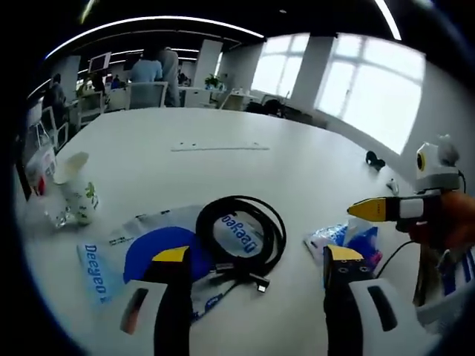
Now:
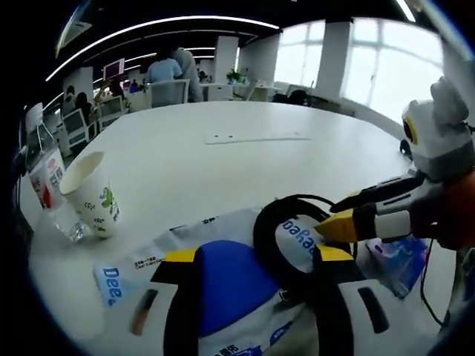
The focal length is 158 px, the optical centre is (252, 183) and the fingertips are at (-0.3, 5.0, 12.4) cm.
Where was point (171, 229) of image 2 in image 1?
[136, 216]
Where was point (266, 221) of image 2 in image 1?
[207, 214]
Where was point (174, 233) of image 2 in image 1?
[138, 220]
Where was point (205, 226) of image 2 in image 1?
[162, 216]
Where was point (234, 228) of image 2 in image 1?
[183, 219]
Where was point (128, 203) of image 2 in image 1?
[105, 195]
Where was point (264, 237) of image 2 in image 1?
[204, 226]
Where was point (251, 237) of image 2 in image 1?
[195, 226]
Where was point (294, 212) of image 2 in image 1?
[233, 209]
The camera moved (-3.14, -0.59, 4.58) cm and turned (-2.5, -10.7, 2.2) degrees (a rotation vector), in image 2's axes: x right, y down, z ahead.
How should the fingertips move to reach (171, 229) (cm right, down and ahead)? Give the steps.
Same point in image 1: (136, 216)
Lens distortion: too large to triangulate
Depth ≈ 13.6 cm
Right of the camera ≈ -8.1 cm
Down from the camera ≈ 4.5 cm
Offset = (right, down, depth) − fingertips = (-8.1, 4.5, 13.6) − (-0.3, 5.0, 12.4) = (-7.8, -0.5, 1.2) cm
Between the fingers? no
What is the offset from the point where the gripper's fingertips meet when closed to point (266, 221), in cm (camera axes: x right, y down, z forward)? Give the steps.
Same point in image 1: (207, 214)
Lens distortion: too large to triangulate
Depth ≈ 15.1 cm
Right of the camera = (x − centre x) × depth ÷ focal length = (266 − 252) × 15.1 ÷ 158 = 1.3 cm
Down from the camera = (y − centre y) × depth ÷ focal length = (221 − 183) × 15.1 ÷ 158 = 3.6 cm
Offset = (right, down, depth) − fingertips = (1.3, 3.6, 15.1) − (-0.3, 5.0, 12.4) = (1.6, -1.4, 2.7) cm
Between the fingers? no
